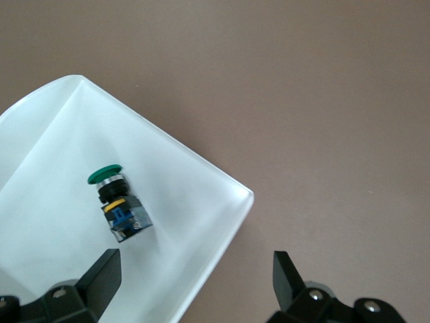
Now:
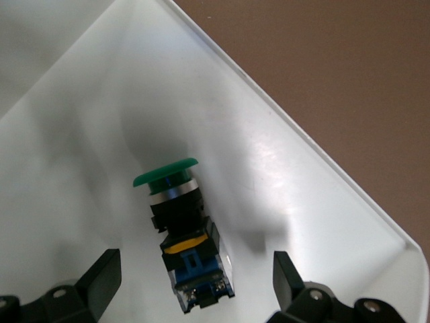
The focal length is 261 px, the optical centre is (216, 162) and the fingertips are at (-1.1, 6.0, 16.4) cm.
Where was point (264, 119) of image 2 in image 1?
[158, 139]
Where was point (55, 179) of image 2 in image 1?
[50, 191]
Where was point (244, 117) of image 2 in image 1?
[147, 139]
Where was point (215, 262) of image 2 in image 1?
[130, 212]
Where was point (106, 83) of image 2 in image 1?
[72, 137]
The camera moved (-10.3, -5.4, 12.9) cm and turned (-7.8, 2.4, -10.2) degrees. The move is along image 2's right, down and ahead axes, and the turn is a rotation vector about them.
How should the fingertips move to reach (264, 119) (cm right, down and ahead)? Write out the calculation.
Match in image 1: (158, 139)
Lens distortion: small
With the camera's turn undone = (158, 139) rotated by (7.8, -2.4, 10.2) degrees = (153, 91)
Disparity in x = 153 - 264 = -111 px
Pixels from centre = 153 - 216 = -63 px
Depth = (focal length * move right - pixels from centre * move ahead) / disparity = (261 * (-10.3) - (-63) * 12.9) / (-111) = (-2688.3 - (-812.7)) / (-111) = -1875.6 / (-111) = 16.9 cm
Right of the camera = (x - centre x) * depth / focal length = (264 - 216) * 16.9 / 261 = 3.1 cm
Down from the camera = (y - centre y) * depth / focal length = (119 - 162) * 16.9 / 261 = -2.8 cm
From the fingertips = (right, down, depth) - fingertips = (3.1, -2.8, 16.9) - (-1.1, 6.0, 16.4) = (4.2, -8.8, 0.5) cm
Between the fingers? no
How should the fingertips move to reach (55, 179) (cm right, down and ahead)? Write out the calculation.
Match in image 1: (50, 191)
Lens distortion: small
With the camera's turn undone = (50, 191) rotated by (7.8, -2.4, 10.2) degrees = (35, 124)
Disparity in y = 124 - 179 = -55 px
Pixels from centre = 124 - 162 = -38 px
Depth = (focal length * move down - pixels from centre * move ahead) / disparity = (261 * (-5.4) - (-38) * 12.9) / (-55) = (-1409.4 - (-490.2)) / (-55) = -919.2 / (-55) = 16.7 cm
Right of the camera = (x - centre x) * depth / focal length = (55 - 216) * 16.7 / 261 = -10.3 cm
Down from the camera = (y - centre y) * depth / focal length = (179 - 162) * 16.7 / 261 = 1.1 cm
From the fingertips = (right, down, depth) - fingertips = (-10.3, 1.1, 16.7) - (-1.1, 6.0, 16.4) = (-9.2, -4.9, 0.3) cm
Between the fingers? no
